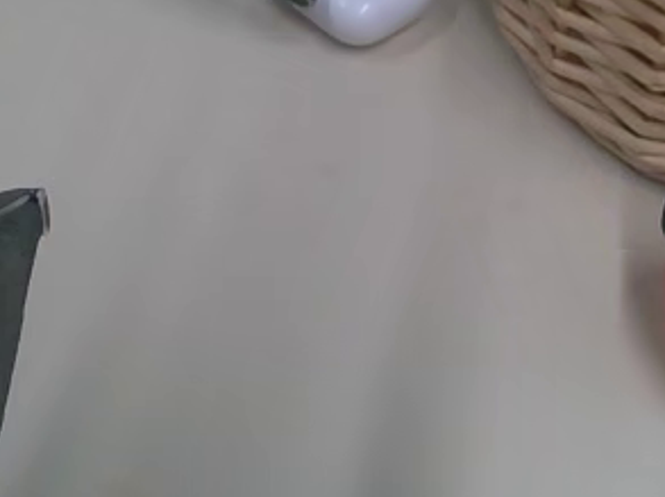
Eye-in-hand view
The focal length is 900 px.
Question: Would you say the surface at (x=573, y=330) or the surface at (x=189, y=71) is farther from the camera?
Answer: the surface at (x=189, y=71)

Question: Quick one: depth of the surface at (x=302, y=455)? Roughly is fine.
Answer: about 23 centimetres

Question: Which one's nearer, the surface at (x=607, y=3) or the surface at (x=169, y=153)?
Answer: the surface at (x=607, y=3)

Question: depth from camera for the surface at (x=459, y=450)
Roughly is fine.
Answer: about 23 centimetres

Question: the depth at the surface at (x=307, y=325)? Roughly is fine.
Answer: about 25 centimetres

